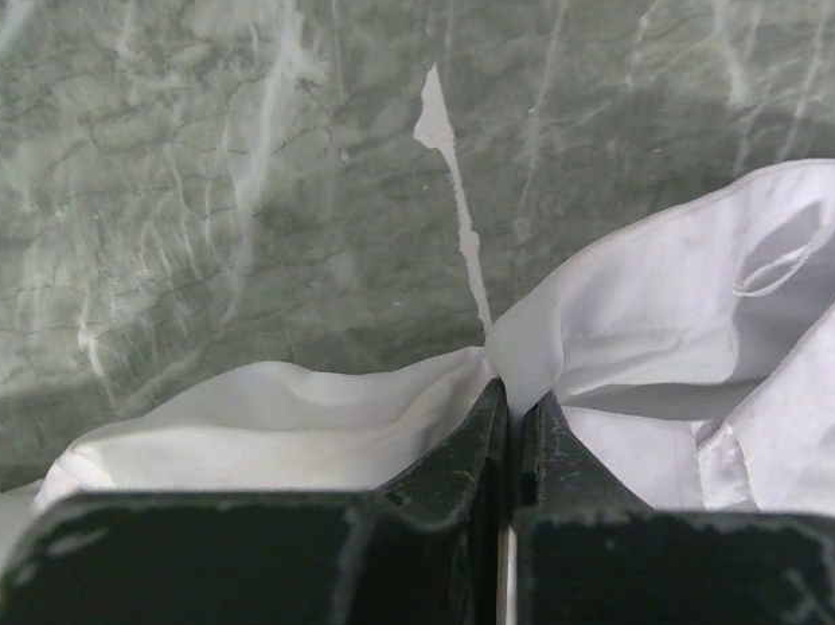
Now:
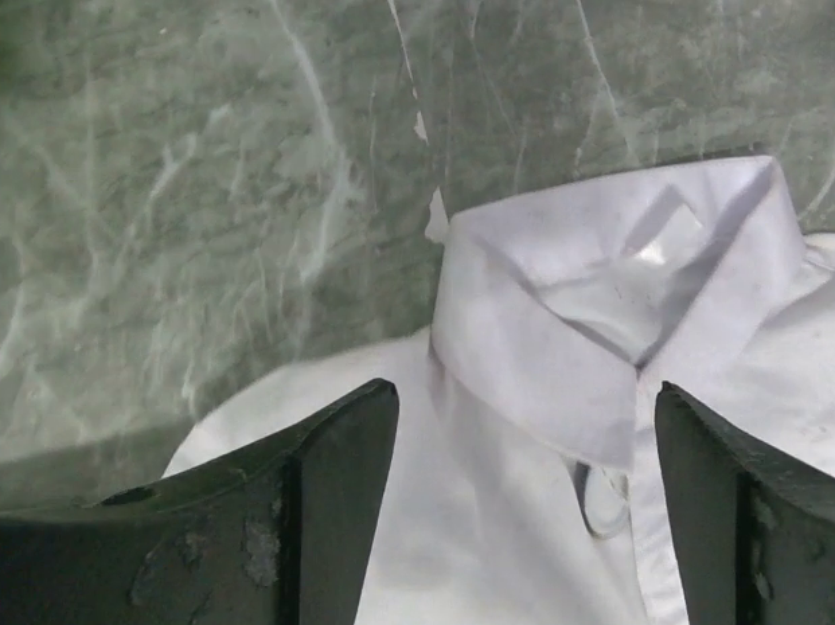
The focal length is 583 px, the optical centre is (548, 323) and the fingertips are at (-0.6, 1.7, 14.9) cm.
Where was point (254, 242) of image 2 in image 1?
[163, 134]
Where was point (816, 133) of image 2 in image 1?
out of view
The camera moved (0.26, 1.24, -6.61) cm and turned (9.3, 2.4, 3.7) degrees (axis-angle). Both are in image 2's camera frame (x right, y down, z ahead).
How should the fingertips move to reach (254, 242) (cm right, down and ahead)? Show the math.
In image 1: (163, 134)
Lens distortion: small
Without the rotation = (163, 134) rotated by (-9.3, -2.4, -3.7) degrees = (133, 256)
Disparity in x = 133 - 254 = -121 px
Pixels from centre = 133 - 548 = -415 px
Depth = (focal length * move right - pixels from centre * move ahead) / disparity = (583 * 0.26 - (-415) * (-6.61)) / (-121) = (151.58 - 2743.15) / (-121) = -2591.57 / (-121) = 21.4 cm
Right of the camera = (x - centre x) * depth / focal length = (254 - 548) * 21.4 / 583 = -10.8 cm
Down from the camera = (y - centre y) * depth / focal length = (242 - 323) * 21.4 / 583 = -3.0 cm
From the fingertips = (right, down, depth) - fingertips = (-10.8, -3.0, 21.4) - (-0.6, 1.7, 14.9) = (-10.2, -4.7, 6.5) cm
Between the fingers? no
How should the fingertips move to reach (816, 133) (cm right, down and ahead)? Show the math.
In image 1: out of view, so can't triangulate
Depth by eye ~ 27.9 cm
Right of the camera ~ 13.0 cm
Down from the camera ~ -9.2 cm
From the fingertips = (right, down, depth) - fingertips = (13.0, -9.2, 27.9) - (-0.6, 1.7, 14.9) = (13.6, -10.9, 13.0) cm
Between the fingers? no
